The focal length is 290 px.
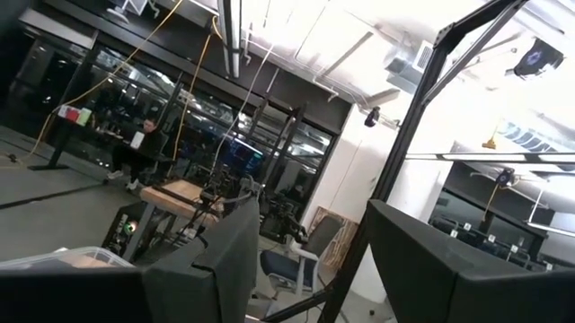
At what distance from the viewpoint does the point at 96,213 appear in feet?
10.231

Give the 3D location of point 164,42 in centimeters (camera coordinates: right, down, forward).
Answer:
(-184.2, -180.6, 427.8)

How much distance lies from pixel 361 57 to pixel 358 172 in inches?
70.27

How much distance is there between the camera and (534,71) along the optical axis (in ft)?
6.672

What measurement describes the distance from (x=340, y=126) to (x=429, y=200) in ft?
5.643

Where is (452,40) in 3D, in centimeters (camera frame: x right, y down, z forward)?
(43.2, -32.9, 76.5)

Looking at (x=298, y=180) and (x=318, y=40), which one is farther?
(x=298, y=180)

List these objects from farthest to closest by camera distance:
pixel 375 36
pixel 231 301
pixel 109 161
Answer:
pixel 109 161 → pixel 375 36 → pixel 231 301

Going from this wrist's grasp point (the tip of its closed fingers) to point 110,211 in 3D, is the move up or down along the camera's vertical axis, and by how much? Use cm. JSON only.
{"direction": "down", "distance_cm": 52.3}

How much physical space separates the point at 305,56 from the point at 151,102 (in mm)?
2321

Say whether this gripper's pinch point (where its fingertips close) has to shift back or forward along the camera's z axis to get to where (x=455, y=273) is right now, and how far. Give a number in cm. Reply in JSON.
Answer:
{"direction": "back", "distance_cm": 5.1}

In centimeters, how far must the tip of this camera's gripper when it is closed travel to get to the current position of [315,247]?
246.8

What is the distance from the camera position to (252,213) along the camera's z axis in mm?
93

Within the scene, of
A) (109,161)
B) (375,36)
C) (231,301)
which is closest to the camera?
(231,301)

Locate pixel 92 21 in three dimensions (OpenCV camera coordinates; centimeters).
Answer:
(-278.0, -203.3, 407.5)

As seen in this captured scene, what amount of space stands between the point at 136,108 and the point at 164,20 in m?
1.367

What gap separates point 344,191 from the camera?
14.833ft

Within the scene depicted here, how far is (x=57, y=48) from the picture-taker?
4.017 meters

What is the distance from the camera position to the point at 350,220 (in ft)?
14.713

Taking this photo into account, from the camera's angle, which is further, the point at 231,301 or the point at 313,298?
the point at 313,298

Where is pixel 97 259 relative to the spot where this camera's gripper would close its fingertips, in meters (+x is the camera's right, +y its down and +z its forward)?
(-0.432, 0.191, 0.524)

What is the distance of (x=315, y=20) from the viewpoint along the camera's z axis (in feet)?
10.260

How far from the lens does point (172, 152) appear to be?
424.8 centimetres

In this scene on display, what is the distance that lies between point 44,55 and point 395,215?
5.404 metres

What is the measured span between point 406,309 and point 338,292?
78.3cm

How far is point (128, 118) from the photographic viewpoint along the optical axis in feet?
13.580

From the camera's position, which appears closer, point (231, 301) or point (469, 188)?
point (231, 301)
